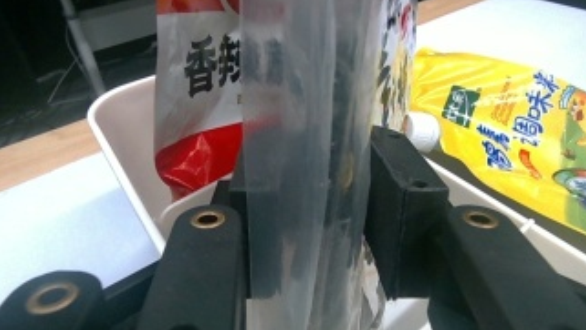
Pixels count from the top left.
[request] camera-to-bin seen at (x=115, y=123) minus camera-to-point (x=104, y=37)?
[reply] -1.296 meters
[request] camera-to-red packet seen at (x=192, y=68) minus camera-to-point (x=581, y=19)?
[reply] -0.335 meters
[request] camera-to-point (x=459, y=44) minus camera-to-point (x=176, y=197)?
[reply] 0.264 meters
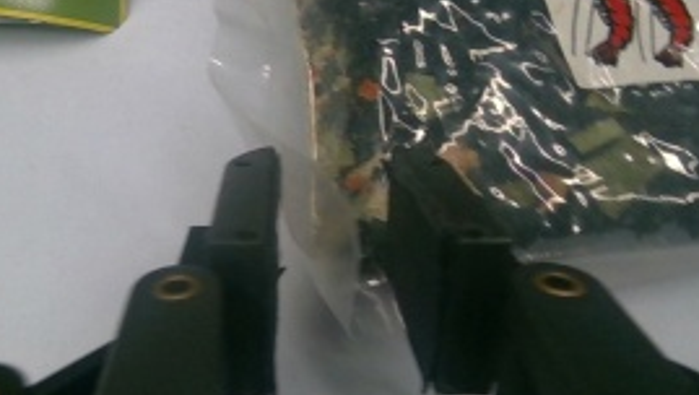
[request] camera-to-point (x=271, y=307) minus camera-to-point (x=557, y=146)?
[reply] -0.047 meters
